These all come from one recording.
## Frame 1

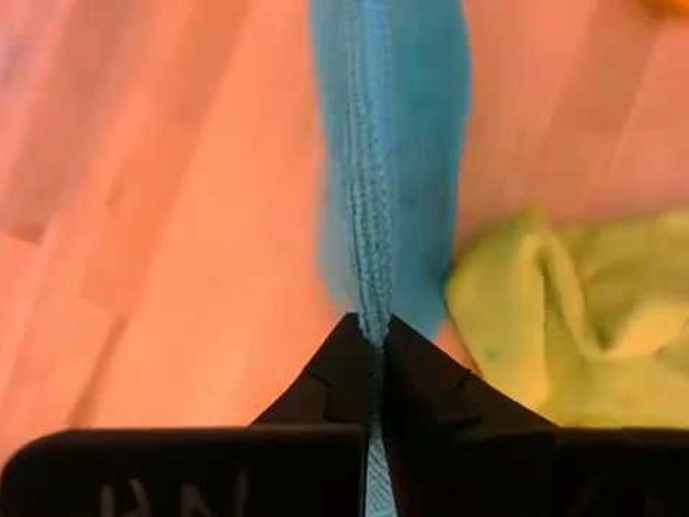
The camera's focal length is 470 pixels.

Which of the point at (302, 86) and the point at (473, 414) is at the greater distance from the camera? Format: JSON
{"answer": "point at (302, 86)"}
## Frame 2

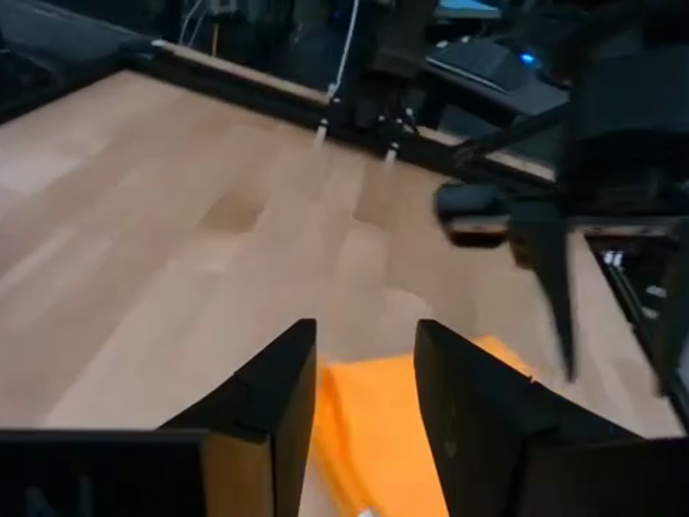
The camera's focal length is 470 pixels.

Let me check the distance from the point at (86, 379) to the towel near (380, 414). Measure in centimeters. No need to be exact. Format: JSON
{"answer_cm": 19}
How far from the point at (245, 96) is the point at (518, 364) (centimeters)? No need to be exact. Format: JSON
{"answer_cm": 54}
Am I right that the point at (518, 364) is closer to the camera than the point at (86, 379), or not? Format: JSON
{"answer": false}
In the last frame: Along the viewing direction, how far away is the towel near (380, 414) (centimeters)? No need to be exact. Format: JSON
{"answer_cm": 32}
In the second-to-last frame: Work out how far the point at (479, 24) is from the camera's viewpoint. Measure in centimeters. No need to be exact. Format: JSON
{"answer_cm": 33}
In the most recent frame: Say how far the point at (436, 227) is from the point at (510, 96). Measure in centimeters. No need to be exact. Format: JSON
{"answer_cm": 52}
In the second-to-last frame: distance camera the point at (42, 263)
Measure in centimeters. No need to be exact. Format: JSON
{"answer_cm": 35}
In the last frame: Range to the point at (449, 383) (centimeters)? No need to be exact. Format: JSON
{"answer_cm": 9}
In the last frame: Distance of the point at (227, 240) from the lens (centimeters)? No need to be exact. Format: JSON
{"answer_cm": 44}
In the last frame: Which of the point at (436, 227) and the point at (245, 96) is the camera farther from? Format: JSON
{"answer": "point at (245, 96)"}
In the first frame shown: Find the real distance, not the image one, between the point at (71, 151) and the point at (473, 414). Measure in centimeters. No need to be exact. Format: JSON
{"answer_cm": 39}
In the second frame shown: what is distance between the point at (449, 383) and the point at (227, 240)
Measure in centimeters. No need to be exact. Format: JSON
{"answer_cm": 37}
